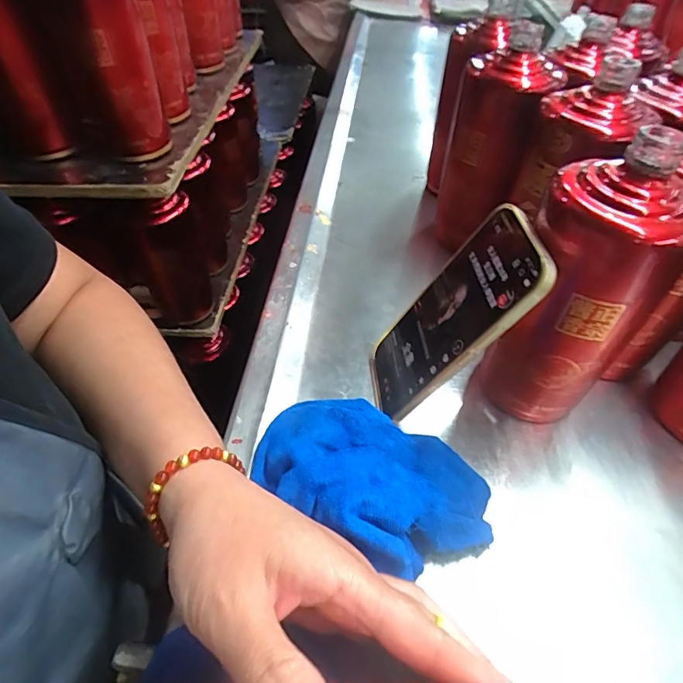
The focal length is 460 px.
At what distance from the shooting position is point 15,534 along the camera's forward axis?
18.0cm

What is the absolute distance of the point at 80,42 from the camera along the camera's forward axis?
415 millimetres

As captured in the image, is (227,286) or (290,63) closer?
(227,286)

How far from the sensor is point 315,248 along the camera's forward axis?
0.48 m

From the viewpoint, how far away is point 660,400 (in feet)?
1.14

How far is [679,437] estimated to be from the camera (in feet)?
1.09

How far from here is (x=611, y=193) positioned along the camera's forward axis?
234mm

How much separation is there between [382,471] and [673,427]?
0.23 meters

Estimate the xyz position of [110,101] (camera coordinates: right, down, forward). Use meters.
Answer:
(-0.225, -0.234, 0.445)

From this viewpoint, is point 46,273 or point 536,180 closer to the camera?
point 46,273

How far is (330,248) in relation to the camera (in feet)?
1.59

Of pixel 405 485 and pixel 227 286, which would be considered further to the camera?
pixel 227 286

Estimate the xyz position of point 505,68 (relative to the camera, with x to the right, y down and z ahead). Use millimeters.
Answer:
(130, -216, 361)

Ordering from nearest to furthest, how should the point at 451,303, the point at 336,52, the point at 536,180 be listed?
the point at 451,303
the point at 536,180
the point at 336,52

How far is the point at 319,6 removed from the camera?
3.541 ft

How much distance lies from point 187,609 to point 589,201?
263 millimetres

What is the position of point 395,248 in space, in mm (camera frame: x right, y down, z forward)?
(57, -99, 487)

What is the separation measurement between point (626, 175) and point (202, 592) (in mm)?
272

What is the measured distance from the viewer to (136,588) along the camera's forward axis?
0.990 ft

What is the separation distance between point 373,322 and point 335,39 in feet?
3.26

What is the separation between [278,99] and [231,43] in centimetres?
48.2

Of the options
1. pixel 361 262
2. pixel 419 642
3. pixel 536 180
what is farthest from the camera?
pixel 361 262

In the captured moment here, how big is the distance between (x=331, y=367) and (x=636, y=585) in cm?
24.5
